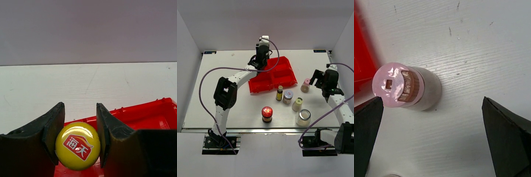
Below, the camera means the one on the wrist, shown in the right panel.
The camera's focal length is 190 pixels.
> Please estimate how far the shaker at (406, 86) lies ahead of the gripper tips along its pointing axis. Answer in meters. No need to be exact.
0.03 m.
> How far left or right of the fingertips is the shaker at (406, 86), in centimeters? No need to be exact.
3 cm to the left.
